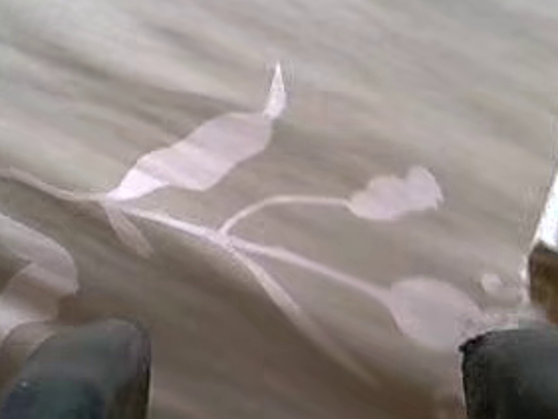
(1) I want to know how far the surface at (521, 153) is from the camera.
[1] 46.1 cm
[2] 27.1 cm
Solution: 2
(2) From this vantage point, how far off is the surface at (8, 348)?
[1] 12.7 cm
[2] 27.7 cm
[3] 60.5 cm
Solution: 2
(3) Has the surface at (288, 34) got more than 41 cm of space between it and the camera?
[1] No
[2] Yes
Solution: 1
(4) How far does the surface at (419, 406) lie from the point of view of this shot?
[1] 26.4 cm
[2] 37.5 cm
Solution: 1
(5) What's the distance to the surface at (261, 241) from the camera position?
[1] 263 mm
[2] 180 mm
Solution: 1
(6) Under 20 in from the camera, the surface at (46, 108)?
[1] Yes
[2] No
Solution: 1
